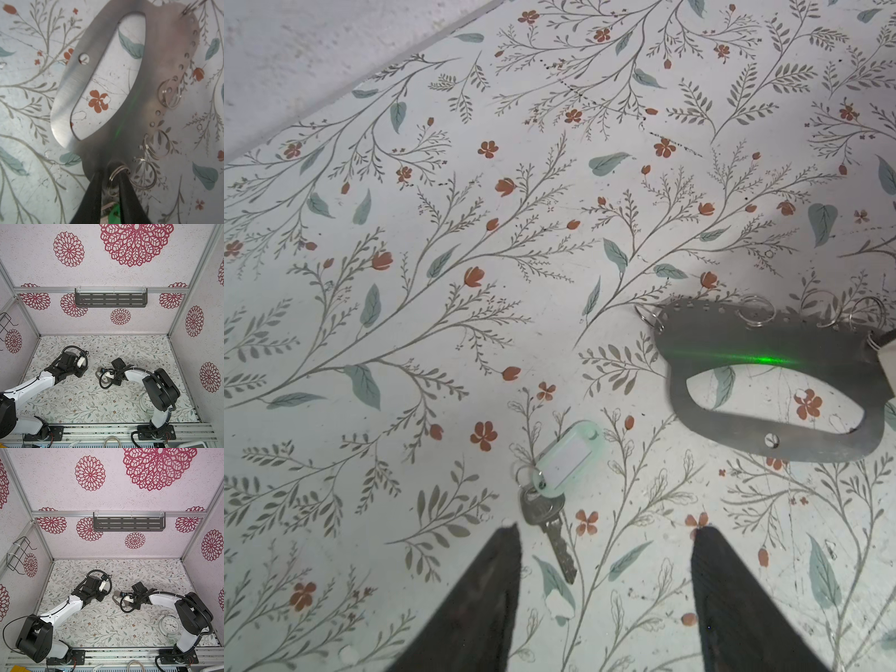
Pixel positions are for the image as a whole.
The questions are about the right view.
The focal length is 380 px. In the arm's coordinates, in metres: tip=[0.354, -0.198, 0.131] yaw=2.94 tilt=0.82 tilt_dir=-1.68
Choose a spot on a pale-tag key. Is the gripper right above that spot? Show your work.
Pale-tag key: at (551, 505)
Going straight down, the gripper lands at: (623, 509)
Offset right in the picture ≈ -0.042 m
Offset up in the picture ≈ 0.002 m
Picture right, in the arm's axes = (cos(yaw), sin(yaw)) = (cos(2.94), sin(2.94)) = (-0.980, 0.200)
Picture up, in the arm's axes = (-sin(yaw), cos(yaw)) = (-0.200, -0.980)
Move = offset right * picture right + offset up * picture up = -0.042 * (-0.980, 0.200) + 0.002 * (-0.200, -0.980) = (0.041, -0.010) m
Target = tip + move = (0.354, -0.198) + (0.041, -0.010) = (0.395, -0.208) m
Length of the move = sqrt(0.041^2 + (-0.010)^2) = 0.042 m
Lined up (within 0.02 m)? 0.042 >= 0.02, so no
